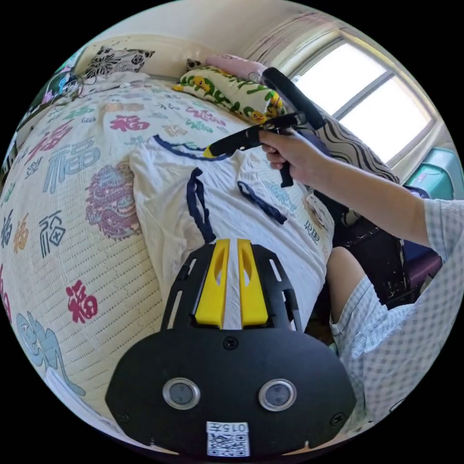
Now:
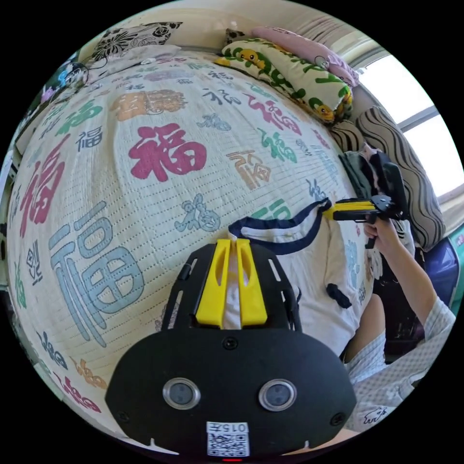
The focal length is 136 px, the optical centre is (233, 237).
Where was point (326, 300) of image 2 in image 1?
[246, 205]
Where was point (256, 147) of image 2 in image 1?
[181, 125]
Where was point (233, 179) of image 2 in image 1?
[161, 133]
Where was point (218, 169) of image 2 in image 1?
[153, 130]
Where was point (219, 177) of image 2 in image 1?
[153, 132]
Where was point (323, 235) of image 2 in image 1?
[233, 164]
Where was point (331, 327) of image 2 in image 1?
[268, 238]
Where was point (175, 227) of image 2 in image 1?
[124, 144]
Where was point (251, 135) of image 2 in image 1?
[180, 121]
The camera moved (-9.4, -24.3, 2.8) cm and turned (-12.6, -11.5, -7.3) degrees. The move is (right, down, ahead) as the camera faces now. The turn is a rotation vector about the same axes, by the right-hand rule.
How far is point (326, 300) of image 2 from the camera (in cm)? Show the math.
In image 1: (246, 205)
Lens distortion: too large to triangulate
Depth ≈ 21.5 cm
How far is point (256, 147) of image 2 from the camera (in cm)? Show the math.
In image 1: (181, 125)
Lens distortion: too large to triangulate
Depth ≈ 21.7 cm
